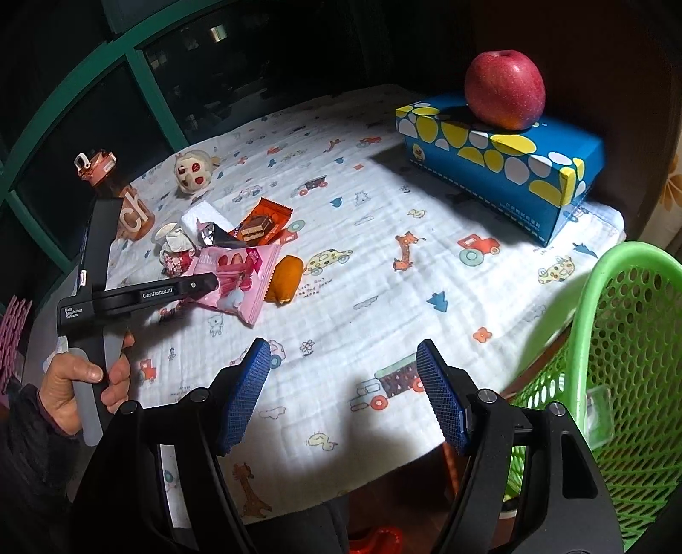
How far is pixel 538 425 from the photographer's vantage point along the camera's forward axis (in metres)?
0.058

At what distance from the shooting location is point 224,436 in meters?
0.061

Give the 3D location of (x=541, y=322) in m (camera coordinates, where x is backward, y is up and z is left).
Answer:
(-0.154, -0.036, -0.149)

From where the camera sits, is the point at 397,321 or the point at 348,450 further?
the point at 397,321

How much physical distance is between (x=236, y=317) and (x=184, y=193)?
0.418 meters

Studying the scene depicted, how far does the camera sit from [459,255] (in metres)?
0.221

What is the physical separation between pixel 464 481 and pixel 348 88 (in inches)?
33.88

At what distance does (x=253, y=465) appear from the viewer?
0.150m

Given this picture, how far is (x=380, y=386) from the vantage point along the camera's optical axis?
171 millimetres

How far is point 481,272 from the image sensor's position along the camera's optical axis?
202 mm

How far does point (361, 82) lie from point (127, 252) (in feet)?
2.555

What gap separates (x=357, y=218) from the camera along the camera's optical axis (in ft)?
0.951

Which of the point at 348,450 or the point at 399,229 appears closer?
the point at 348,450

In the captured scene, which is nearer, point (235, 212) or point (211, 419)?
point (211, 419)

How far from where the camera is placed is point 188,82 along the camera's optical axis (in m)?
0.448

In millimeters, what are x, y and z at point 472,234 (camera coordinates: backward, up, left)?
(-231, 39, -125)

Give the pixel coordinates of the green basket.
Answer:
(631,341)

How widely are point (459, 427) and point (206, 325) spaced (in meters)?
0.258
